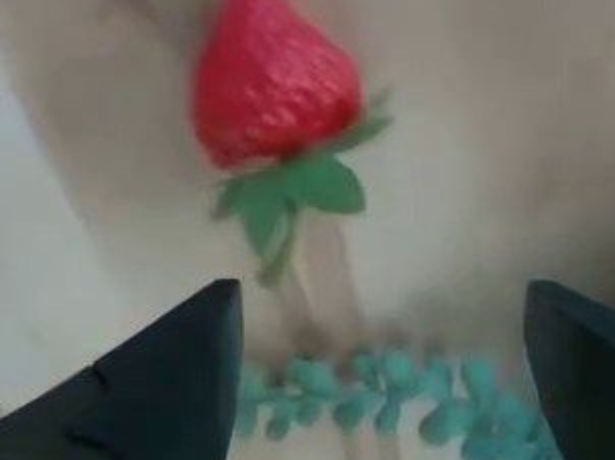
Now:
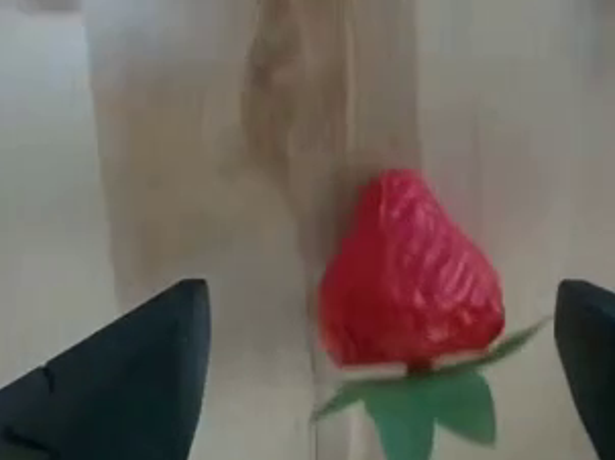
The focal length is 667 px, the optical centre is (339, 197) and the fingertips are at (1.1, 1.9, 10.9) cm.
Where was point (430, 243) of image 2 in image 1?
[282, 45]
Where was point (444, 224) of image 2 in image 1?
[300, 25]
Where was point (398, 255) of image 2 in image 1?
[251, 60]
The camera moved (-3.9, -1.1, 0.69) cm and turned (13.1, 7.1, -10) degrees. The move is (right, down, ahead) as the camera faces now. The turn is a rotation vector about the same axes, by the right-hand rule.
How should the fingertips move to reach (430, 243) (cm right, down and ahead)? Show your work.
In image 1: (282, 45)
Lens distortion: small
Without the rotation = (282, 45) rotated by (-13.1, -7.1, 10) degrees = (214, 184)
Disparity in x = 214 − 430 = -216 px
Pixels from centre = 214 − 339 = -125 px
Depth = (focal length × move right − pixels from centre × move ahead) ÷ disparity = (667 × (-3.9) − (-125) × 0.69) ÷ (-216) = (-2601.3 − (-86.25)) ÷ (-216) = -2515.05 ÷ (-216) = 11.6 cm
Right of the camera = (x − centre x) × depth ÷ focal length = (430 − 339) × 11.6 ÷ 667 = 1.6 cm
Down from the camera = (y − centre y) × depth ÷ focal length = (243 − 197) × 11.6 ÷ 667 = 0.8 cm
From the fingertips = (right, down, depth) − fingertips = (1.6, 0.8, 11.6) − (1.1, 1.9, 10.9) = (0.5, -1.1, 0.7) cm
Between the fingers? maybe
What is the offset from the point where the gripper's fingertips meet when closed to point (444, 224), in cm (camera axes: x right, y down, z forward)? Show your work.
In image 1: (300, 25)
Lens distortion: small
Without the rotation = (300, 25) rotated by (-13.1, -7.1, 10) degrees = (236, 168)
Disparity in x = 236 − 444 = -208 px
Pixels from centre = 236 − 339 = -103 px
Depth = (focal length × move right − pixels from centre × move ahead) ÷ disparity = (667 × (-3.9) − (-103) × 0.69) ÷ (-208) = (-2601.3 − (-71.07)) ÷ (-208) = -2530.23 ÷ (-208) = 12.2 cm
Right of the camera = (x − centre x) × depth ÷ focal length = (444 − 339) × 12.2 ÷ 667 = 1.9 cm
Down from the camera = (y − centre y) × depth ÷ focal length = (224 − 197) × 12.2 ÷ 667 = 0.5 cm
From the fingertips = (right, down, depth) − fingertips = (1.9, 0.5, 12.2) − (1.1, 1.9, 10.9) = (0.8, -1.4, 1.3) cm
Between the fingers? no
